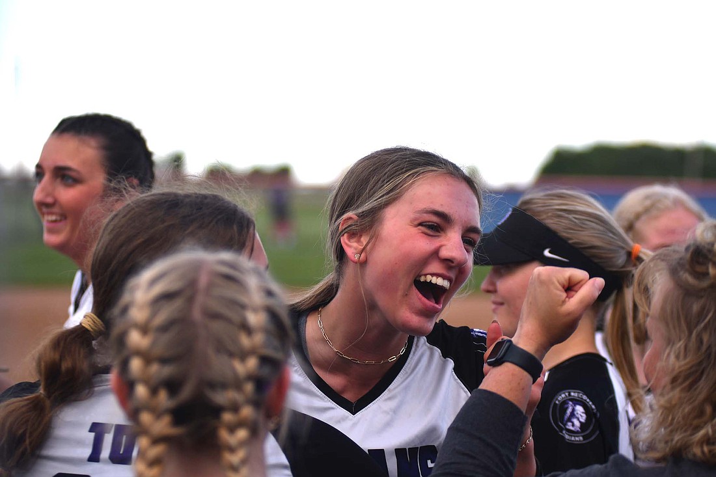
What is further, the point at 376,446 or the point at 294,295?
the point at 294,295

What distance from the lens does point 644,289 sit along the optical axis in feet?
6.92

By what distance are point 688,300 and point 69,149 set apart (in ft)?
9.64

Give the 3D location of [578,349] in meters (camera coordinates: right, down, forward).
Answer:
(0.86, 0.43, 2.57)

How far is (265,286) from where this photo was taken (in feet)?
3.89

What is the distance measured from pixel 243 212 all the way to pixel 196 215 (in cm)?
22

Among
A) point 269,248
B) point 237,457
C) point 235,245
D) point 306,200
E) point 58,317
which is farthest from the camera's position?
point 306,200

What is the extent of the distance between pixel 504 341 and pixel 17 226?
55.0 ft

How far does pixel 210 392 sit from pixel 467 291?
6.45ft

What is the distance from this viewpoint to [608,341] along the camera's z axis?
2971 millimetres

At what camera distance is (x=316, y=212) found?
38531 mm

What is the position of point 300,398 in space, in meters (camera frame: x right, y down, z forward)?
(-0.19, 0.52, 2.14)

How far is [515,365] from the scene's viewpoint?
1520 mm

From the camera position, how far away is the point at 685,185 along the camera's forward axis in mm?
20109

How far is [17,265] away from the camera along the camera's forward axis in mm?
18312

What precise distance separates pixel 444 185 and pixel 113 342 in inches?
55.1

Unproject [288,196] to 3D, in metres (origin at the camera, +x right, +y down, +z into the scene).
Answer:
(-2.91, -1.73, 27.47)

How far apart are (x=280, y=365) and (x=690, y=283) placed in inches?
39.1

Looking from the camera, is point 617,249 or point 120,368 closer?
point 120,368

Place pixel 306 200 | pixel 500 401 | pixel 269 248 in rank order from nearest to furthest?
pixel 500 401 → pixel 269 248 → pixel 306 200

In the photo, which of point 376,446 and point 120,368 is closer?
point 120,368

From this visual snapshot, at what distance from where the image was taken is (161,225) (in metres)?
1.80

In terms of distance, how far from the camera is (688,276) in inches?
60.9
